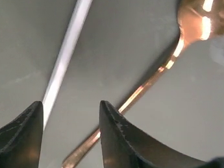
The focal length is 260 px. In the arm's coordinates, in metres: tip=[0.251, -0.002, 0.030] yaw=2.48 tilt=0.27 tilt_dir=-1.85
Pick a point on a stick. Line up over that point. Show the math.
Stick: pixel (84, 11)
Going straight down, the gripper lands at: (74, 85)
Offset right in the picture: about 0.005 m
Offset up in the picture: about 0.052 m
Picture right, in the arm's axes = (cos(yaw), sin(yaw)) = (cos(2.48), sin(2.48)) = (-0.789, 0.614)
Picture up, in the arm's axes = (-sin(yaw), cos(yaw)) = (-0.614, -0.789)
Move = offset right * picture right + offset up * picture up = 0.005 * (-0.789, 0.614) + 0.052 * (-0.614, -0.789) = (-0.036, -0.038) m
Target = tip + move = (0.251, -0.002) + (-0.036, -0.038) = (0.215, -0.040) m
Length of the move = sqrt((-0.036)^2 + (-0.038)^2) = 0.052 m
Lined up before moving (within 0.02 m)? 0.052 >= 0.02, so no
